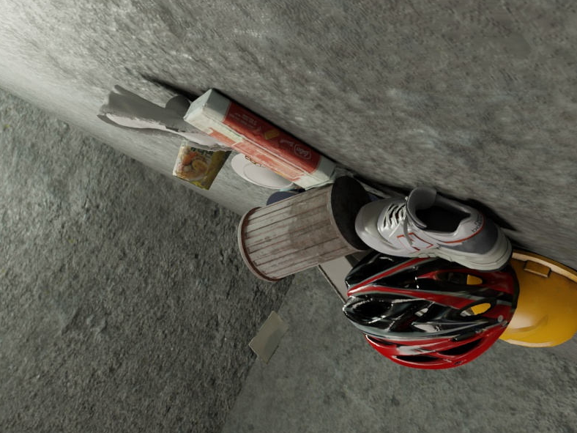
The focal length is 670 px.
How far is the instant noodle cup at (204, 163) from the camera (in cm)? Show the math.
Edge pixels: (178, 150), (224, 163)
Actual span across the line of sight ~ 8.5 cm
Span in the image = sqrt((224 - 178)**2 + (163 - 150)**2) = 48 px
Depth = focal length * actual span / span in the image = 670 * 8.5 / 48 = 118.6 cm
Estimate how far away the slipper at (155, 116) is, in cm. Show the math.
Edge pixels: (98, 113), (229, 148)
Actual span across the line of sight ~ 21.3 cm
Span in the image = sqrt((229 - 98)**2 + (148 - 113)**2) = 136 px
Depth = focal length * actual span / span in the image = 670 * 21.3 / 136 = 104.9 cm
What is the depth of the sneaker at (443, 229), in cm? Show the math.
Edge pixels: (355, 218), (511, 245)
Actual span across the line of sight ~ 21.6 cm
Span in the image = sqrt((511 - 355)**2 + (245 - 218)**2) = 158 px
Depth = focal length * actual span / span in the image = 670 * 21.6 / 158 = 91.6 cm
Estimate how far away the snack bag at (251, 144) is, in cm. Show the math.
Edge pixels: (193, 101), (331, 181)
Actual span across the line of sight ~ 23.3 cm
Span in the image = sqrt((331 - 193)**2 + (181 - 101)**2) = 160 px
Depth = focal length * actual span / span in the image = 670 * 23.3 / 160 = 97.6 cm
